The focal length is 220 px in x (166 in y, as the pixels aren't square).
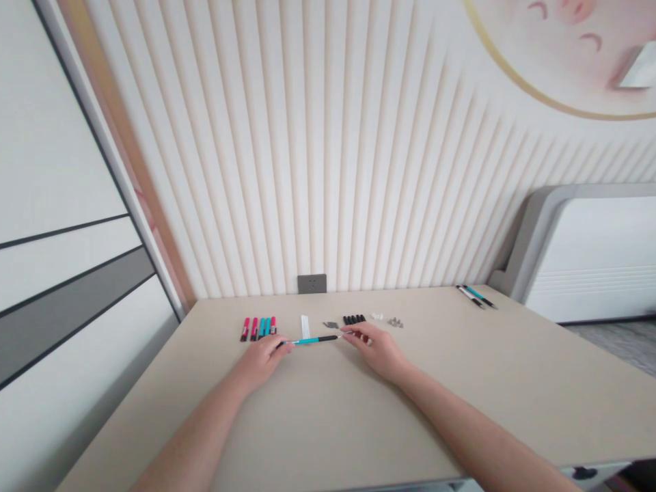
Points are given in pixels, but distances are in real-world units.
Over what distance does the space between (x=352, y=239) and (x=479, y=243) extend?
40.3 cm

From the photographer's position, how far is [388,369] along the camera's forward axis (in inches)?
14.91

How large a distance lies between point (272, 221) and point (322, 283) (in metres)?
0.296

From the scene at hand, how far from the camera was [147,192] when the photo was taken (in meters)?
0.456

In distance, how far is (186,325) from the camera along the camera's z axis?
1.719 ft

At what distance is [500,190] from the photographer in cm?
62.1

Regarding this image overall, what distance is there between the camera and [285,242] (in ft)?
1.922

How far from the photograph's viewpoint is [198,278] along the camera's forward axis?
23.80 inches

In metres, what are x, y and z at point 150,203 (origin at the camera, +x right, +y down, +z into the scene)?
(-0.417, -0.132, 0.470)

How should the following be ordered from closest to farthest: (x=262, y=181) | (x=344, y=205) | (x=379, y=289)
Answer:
(x=262, y=181) → (x=344, y=205) → (x=379, y=289)

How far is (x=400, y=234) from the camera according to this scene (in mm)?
642

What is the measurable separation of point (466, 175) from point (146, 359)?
0.979 meters

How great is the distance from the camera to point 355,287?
714 millimetres

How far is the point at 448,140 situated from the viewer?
520 millimetres

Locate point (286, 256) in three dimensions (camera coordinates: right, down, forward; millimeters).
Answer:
(-119, 38, 610)

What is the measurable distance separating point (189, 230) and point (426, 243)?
66.8cm

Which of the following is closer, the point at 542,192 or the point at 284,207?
the point at 284,207

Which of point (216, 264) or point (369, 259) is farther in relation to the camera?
point (369, 259)

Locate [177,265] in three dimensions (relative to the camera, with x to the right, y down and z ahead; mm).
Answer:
(-422, 75, 574)

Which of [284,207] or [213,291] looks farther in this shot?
[213,291]

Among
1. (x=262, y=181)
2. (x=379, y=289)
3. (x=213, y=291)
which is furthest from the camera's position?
(x=379, y=289)

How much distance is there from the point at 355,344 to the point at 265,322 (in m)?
0.246

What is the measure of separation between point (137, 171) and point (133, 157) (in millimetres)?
37
